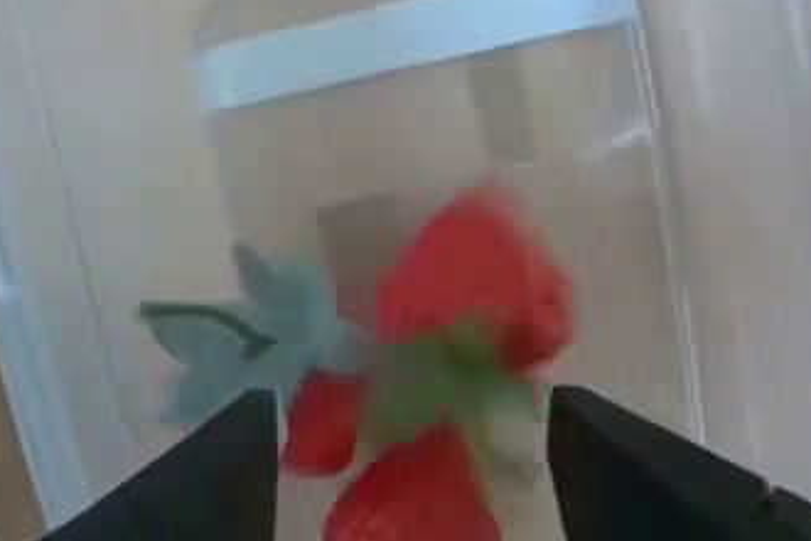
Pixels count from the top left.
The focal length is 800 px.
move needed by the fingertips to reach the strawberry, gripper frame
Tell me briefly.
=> I'd say 0.00 m right, 0.03 m down and 0.02 m forward.
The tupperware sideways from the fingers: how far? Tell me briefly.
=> 0.07 m right to line up with the tupperware.
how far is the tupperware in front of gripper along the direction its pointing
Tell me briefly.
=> Around 0.04 m to go.
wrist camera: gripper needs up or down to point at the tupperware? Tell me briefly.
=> In the picture, up.
